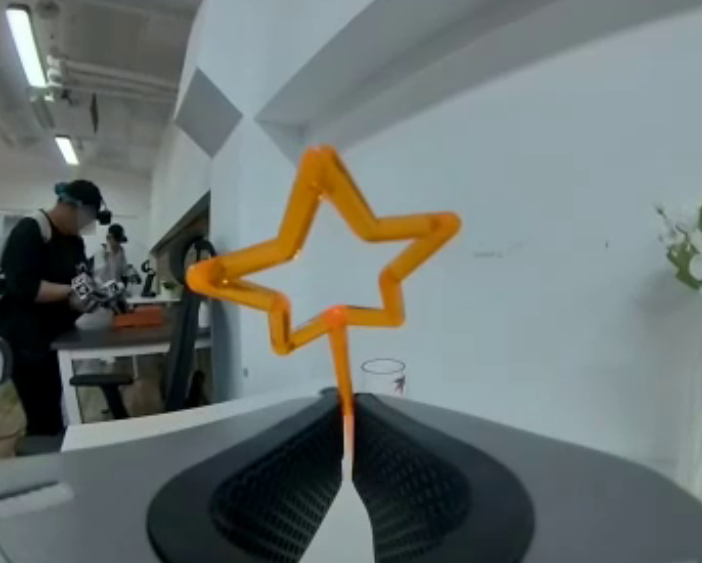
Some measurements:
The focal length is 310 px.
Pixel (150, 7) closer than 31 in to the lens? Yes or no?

No.

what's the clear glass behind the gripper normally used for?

holding drinks

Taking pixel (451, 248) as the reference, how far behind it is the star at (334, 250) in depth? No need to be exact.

10 in.

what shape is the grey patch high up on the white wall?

it's a diamond shape.

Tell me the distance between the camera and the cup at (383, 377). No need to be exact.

20 in.

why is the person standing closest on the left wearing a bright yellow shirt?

their shirt is black, not yellow

